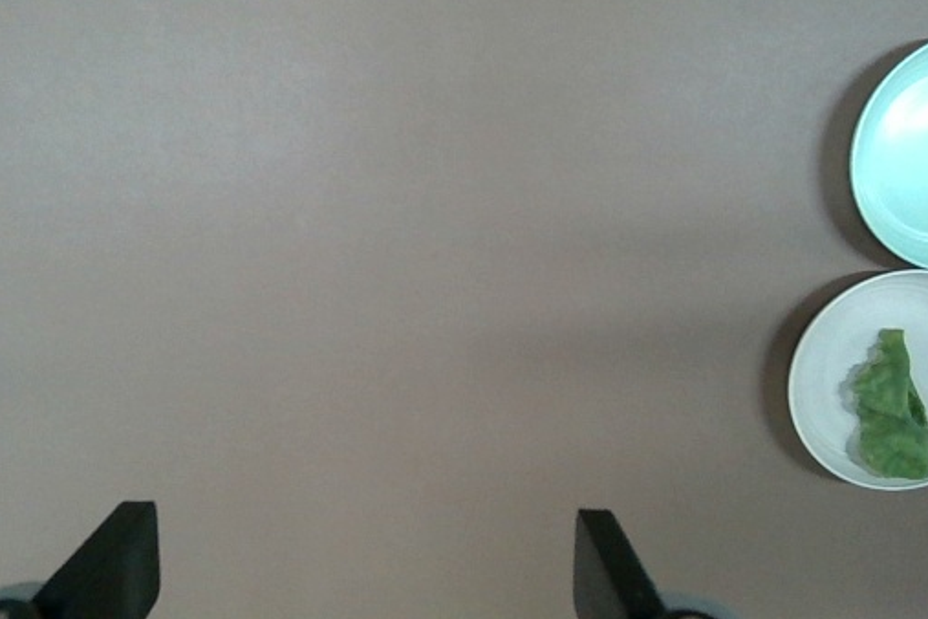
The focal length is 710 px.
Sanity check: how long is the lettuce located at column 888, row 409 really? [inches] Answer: 5.2 in.
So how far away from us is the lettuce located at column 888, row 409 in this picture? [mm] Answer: 598 mm.
